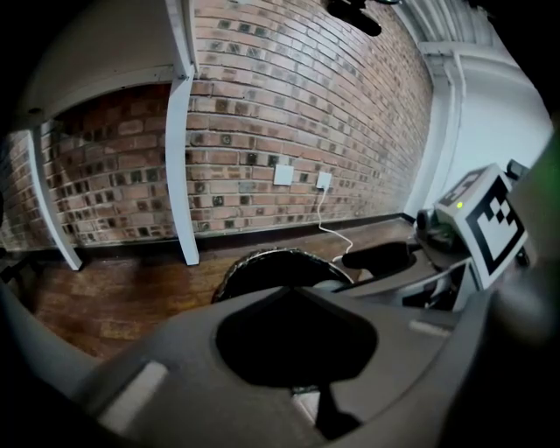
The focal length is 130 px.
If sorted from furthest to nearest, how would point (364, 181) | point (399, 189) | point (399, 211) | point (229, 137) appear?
point (399, 211) → point (399, 189) → point (364, 181) → point (229, 137)

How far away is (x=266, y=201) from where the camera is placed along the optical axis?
23.07 inches

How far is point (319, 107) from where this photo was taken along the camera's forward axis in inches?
18.15

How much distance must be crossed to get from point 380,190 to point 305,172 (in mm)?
847

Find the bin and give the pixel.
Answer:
[262, 261]

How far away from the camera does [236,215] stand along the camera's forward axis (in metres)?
0.553

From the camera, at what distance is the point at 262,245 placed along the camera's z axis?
671mm

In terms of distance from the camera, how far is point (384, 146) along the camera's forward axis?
2.505 ft

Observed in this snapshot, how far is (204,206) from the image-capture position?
1.551ft

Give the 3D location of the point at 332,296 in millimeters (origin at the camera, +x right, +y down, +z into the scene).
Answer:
(34, 52, 82)

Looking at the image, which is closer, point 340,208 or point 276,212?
point 276,212

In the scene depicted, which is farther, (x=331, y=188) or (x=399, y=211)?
(x=399, y=211)

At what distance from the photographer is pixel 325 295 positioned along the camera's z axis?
0.276ft

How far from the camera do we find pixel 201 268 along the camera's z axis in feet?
1.568

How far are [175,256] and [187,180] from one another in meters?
0.341

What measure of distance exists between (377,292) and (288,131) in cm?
57.5

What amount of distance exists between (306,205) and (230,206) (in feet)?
1.275

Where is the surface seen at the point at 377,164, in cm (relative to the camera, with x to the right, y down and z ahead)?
(70.0, -43.1, 82.1)
